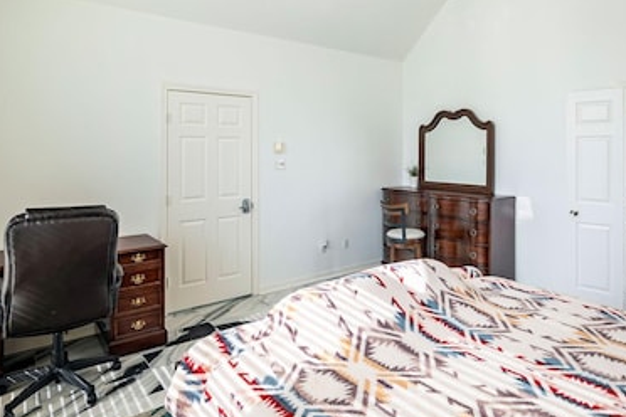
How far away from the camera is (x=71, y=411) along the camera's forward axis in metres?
2.81

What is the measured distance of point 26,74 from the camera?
3411mm

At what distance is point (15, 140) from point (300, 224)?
264cm

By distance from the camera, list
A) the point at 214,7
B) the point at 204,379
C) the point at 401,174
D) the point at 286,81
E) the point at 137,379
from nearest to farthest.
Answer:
the point at 204,379
the point at 137,379
the point at 214,7
the point at 286,81
the point at 401,174

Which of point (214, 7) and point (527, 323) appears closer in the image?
point (527, 323)

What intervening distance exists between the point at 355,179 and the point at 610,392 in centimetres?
402

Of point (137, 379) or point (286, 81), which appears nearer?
point (137, 379)

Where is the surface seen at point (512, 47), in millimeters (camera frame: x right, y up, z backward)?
(2118, 1702, -4005)

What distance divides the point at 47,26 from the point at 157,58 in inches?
31.6

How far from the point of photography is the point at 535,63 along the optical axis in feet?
12.6

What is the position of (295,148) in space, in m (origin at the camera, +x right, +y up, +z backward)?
(-0.17, 0.70, -4.72)

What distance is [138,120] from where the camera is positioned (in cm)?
385

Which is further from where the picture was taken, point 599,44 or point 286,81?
point 286,81

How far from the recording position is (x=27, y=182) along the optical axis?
3505mm

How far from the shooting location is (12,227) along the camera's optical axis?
2.62 meters

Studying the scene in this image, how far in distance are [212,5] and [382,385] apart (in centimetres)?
360

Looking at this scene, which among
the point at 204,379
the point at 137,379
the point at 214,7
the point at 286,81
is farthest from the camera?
the point at 286,81

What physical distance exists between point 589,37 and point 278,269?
3.90 metres

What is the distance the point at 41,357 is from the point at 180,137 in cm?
196

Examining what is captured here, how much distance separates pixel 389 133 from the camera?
542 centimetres

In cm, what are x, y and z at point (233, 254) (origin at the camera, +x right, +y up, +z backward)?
(-77, -43, -448)

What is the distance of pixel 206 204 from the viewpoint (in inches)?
168

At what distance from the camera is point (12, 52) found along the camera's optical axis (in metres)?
3.36
